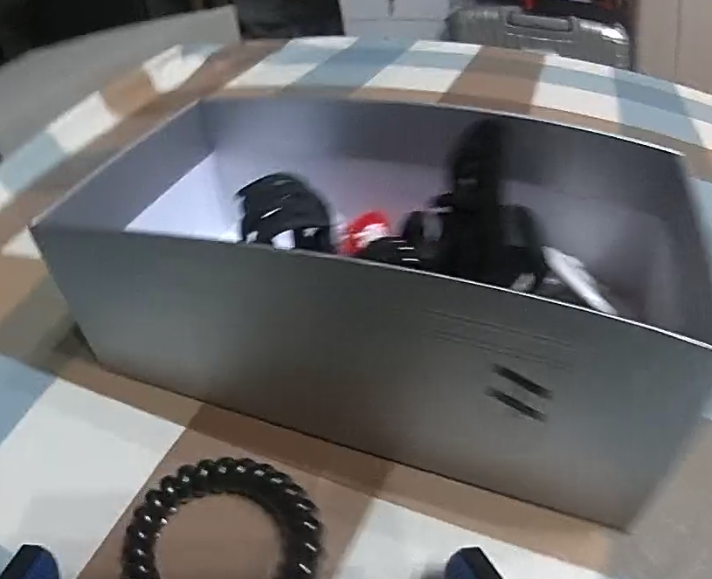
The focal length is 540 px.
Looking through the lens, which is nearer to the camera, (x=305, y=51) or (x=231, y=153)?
(x=231, y=153)

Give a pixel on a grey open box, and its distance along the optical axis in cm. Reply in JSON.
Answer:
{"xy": [371, 356], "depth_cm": 11.9}

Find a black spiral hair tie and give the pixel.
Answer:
(223, 551)

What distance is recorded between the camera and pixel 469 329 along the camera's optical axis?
0.104 m

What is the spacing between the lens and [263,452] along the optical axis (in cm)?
14.7

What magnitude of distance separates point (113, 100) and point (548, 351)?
0.445m

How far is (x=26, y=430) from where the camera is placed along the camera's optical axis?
0.158m

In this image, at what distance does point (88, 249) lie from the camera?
0.443 ft

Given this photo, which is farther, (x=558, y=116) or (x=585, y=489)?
(x=558, y=116)

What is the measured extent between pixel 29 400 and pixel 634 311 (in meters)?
0.222

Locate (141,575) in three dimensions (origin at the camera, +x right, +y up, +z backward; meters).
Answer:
(-0.052, -0.069, -0.111)

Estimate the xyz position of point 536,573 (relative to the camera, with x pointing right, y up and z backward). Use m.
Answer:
(0.047, -0.066, -0.114)

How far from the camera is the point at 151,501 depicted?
0.127m

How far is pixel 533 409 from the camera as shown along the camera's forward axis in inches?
4.30

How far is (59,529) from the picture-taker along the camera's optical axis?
0.127m

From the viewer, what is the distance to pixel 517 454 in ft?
0.392

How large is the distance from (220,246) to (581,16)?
1386mm

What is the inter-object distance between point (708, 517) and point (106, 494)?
0.177 metres

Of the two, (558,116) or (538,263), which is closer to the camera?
(538,263)
